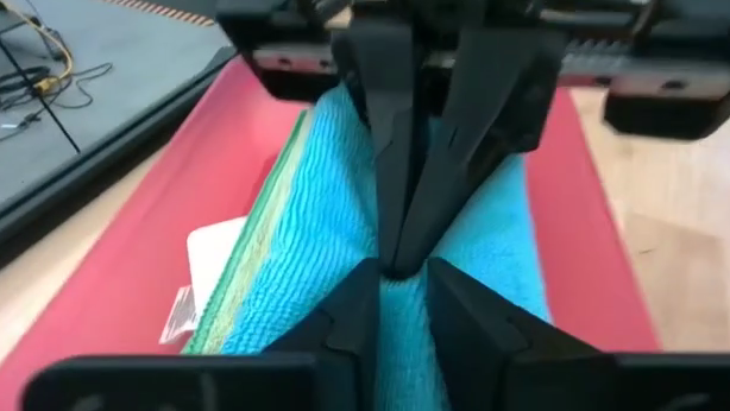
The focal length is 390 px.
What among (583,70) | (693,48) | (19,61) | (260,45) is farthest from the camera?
(19,61)

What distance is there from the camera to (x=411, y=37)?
129 millimetres

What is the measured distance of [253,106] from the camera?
0.25 meters

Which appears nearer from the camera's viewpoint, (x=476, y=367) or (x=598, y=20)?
(x=476, y=367)

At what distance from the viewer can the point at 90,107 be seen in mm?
1952

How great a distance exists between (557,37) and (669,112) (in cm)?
5.4

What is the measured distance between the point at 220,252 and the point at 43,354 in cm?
6.3

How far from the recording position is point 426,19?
0.14 metres

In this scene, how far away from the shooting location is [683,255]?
0.665 feet

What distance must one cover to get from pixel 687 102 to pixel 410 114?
9.2 centimetres

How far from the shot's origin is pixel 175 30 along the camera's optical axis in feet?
8.19

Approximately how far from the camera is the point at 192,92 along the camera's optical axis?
1.015 feet

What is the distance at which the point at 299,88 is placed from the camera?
0.602 ft

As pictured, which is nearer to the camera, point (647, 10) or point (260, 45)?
point (647, 10)

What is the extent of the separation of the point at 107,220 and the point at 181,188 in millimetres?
82

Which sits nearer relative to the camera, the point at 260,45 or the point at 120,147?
the point at 260,45

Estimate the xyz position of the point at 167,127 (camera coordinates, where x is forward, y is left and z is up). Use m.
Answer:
(0.285, 0.146, 0.057)

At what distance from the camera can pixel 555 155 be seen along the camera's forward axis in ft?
0.59

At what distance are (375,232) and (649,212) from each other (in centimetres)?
19.1

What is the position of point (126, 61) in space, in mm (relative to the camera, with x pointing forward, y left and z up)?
(2255, 1394, 845)

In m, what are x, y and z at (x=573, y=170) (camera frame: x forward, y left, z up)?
(0.167, -0.091, 0.015)

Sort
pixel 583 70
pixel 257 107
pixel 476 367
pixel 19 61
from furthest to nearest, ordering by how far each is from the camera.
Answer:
pixel 19 61, pixel 257 107, pixel 583 70, pixel 476 367

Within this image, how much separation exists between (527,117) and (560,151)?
0.05 metres
